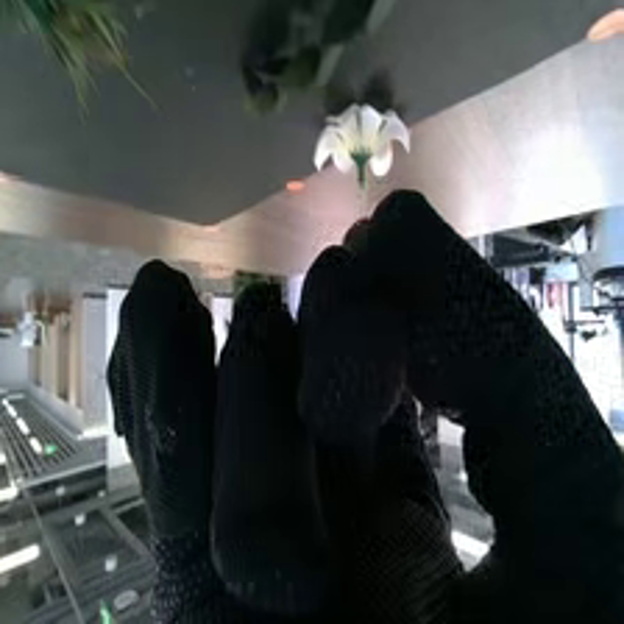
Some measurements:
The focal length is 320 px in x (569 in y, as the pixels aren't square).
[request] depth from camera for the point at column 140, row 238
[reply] about 12.9 inches
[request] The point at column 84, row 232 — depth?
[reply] about 11.8 inches
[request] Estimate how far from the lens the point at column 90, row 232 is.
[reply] about 11.8 inches
